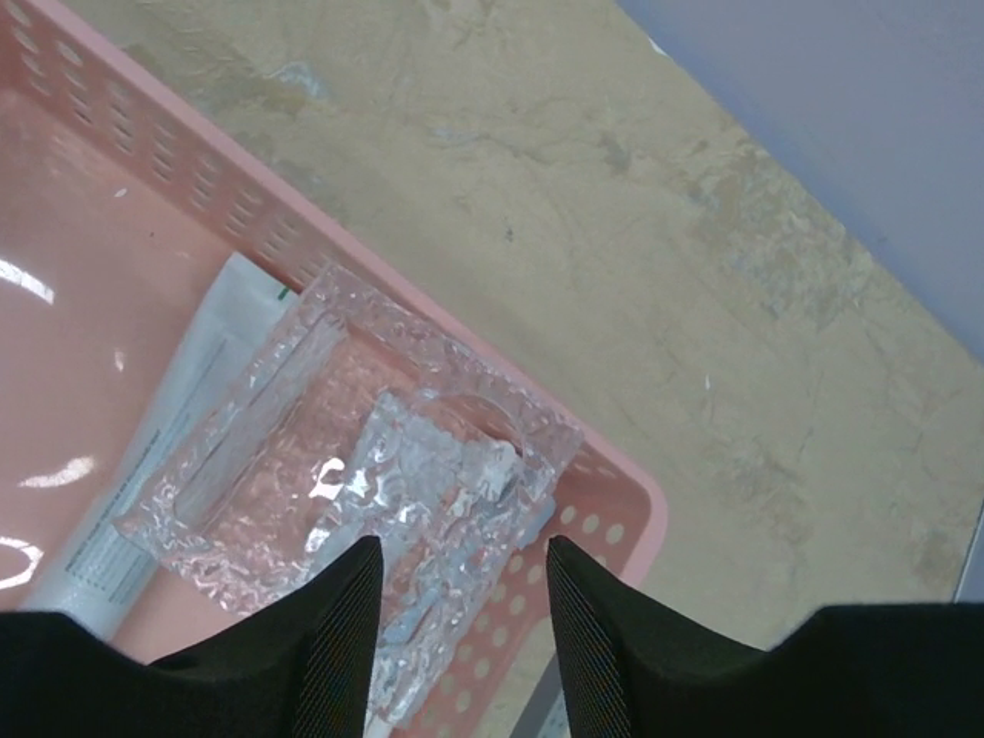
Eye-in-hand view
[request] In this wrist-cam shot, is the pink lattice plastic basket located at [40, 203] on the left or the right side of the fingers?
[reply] It's left for the pink lattice plastic basket located at [40, 203].
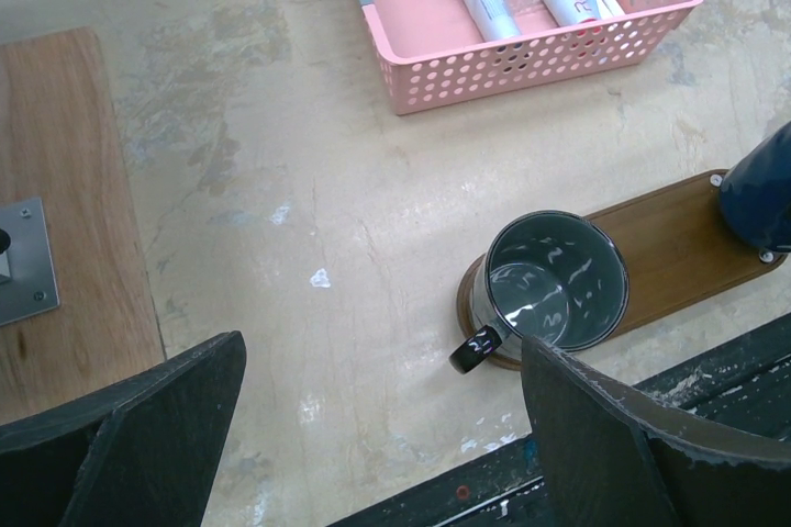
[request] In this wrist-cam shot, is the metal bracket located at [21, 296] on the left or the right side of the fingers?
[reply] It's left for the metal bracket located at [21, 296].
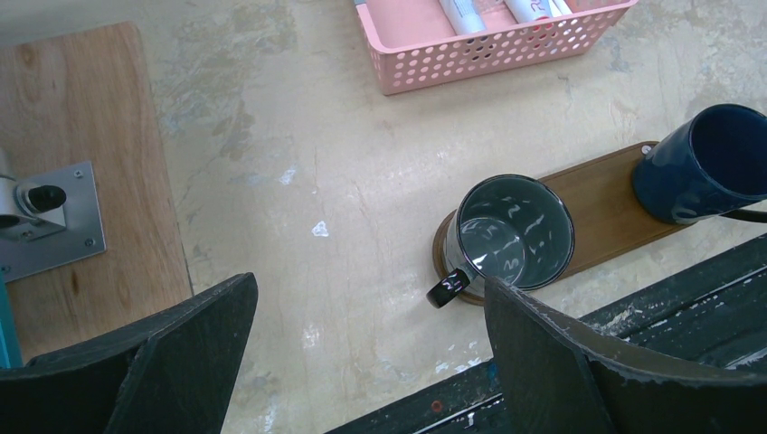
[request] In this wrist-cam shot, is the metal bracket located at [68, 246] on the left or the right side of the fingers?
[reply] It's left for the metal bracket located at [68, 246].
